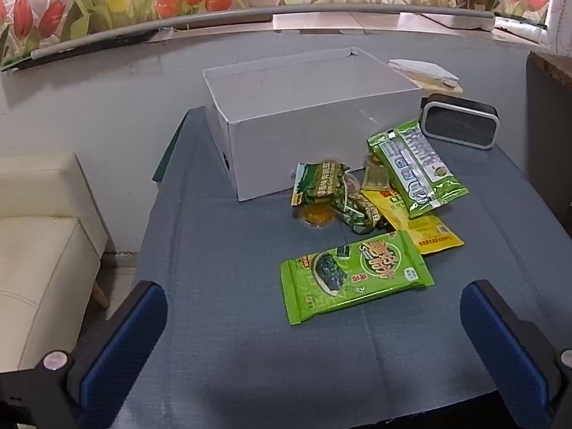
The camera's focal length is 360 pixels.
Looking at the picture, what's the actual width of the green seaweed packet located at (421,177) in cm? I'd estimate 7.1 cm.
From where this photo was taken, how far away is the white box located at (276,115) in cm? The depth is 41.6 cm.
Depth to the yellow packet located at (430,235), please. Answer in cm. 40.2 cm.
